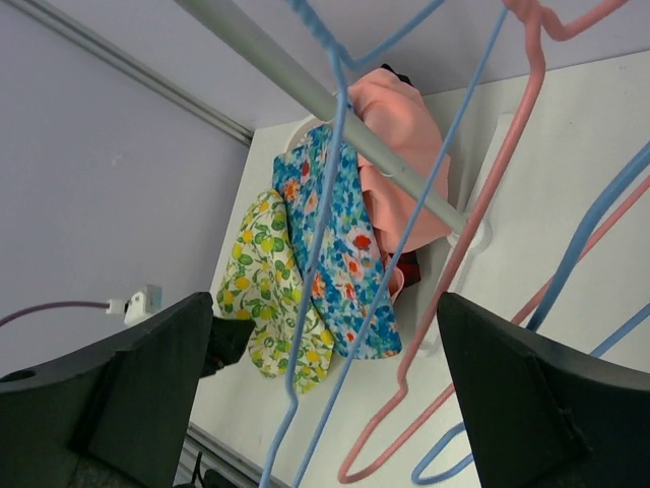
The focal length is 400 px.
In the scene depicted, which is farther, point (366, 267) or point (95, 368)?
point (366, 267)

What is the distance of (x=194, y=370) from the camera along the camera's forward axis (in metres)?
0.13

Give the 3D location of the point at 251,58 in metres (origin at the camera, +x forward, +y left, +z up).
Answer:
(0.240, 0.047, 0.115)

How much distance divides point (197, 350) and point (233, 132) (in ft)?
3.12

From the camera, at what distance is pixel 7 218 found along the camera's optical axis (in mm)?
681

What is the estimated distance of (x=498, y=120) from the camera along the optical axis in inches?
23.78

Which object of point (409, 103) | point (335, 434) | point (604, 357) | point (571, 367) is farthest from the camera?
point (335, 434)

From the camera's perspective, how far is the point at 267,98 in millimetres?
838

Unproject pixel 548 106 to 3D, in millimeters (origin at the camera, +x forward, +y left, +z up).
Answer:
(566, -316, 204)

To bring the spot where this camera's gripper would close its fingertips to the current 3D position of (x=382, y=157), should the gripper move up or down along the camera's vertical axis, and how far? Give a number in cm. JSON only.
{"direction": "up", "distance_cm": 10.1}

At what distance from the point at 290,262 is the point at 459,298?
0.46m

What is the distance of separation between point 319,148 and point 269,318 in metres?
0.29

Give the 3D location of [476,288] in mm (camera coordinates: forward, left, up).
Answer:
(558, -208, -56)

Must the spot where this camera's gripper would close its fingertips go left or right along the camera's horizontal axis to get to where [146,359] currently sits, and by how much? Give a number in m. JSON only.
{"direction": "left", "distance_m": 0.042}

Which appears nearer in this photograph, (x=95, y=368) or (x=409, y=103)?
(x=95, y=368)

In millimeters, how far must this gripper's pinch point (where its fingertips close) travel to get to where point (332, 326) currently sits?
436

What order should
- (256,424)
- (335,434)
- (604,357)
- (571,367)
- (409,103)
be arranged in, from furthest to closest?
(256,424) → (335,434) → (409,103) → (604,357) → (571,367)

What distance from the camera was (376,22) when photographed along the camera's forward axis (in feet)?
1.82

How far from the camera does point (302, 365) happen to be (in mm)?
665

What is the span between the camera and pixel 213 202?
99.2 cm

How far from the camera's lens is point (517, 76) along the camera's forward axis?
0.61 metres

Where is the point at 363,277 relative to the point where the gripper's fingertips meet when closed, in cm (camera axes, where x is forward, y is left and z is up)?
(37.1, -4.6, -1.8)

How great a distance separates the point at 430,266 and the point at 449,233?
0.07m

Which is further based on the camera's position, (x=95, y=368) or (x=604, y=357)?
(x=604, y=357)

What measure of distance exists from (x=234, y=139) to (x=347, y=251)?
2.097 ft

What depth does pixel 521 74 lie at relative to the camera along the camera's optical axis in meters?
0.60

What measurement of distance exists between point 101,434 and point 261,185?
2.905 ft
